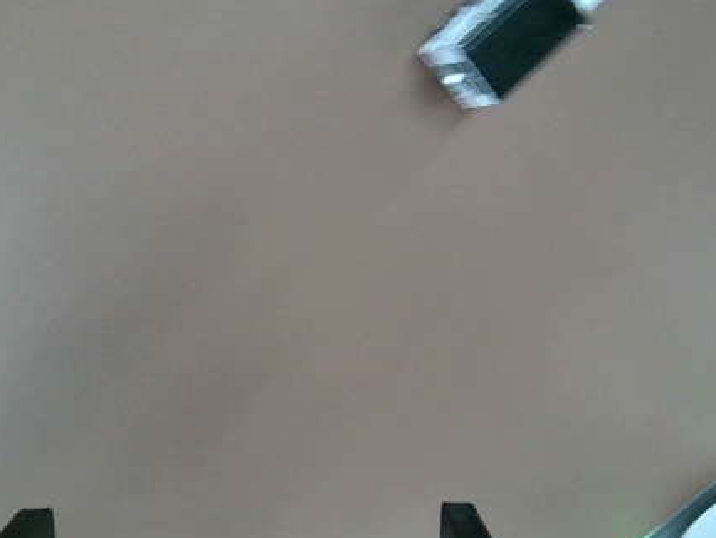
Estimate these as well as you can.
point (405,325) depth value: 486 mm
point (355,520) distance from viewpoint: 539 mm
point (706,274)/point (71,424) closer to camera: point (71,424)
